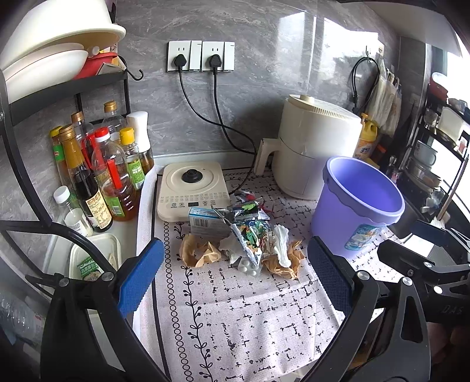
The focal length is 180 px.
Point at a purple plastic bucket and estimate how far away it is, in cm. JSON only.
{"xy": [359, 200], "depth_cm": 23.4}
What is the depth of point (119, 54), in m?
0.299
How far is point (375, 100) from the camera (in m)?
0.509
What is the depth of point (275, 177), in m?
0.519
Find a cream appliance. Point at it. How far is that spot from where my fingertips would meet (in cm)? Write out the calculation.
Where the fingertips would meet: at (234, 235), depth ≈ 13.1 cm
Cream appliance: at (190, 184), depth ≈ 45.8 cm
Ahead = object depth - fingertip depth = 45.8 - 13.1 = 32.7 cm
Right of the fingertips ≈ -11.4 cm
Down from the fingertips ≈ -4.4 cm
Distance = sqrt(ahead^2 + right^2 + down^2) = sqrt(32.7^2 + (-11.4)^2 + (-4.4)^2) = 34.9 cm
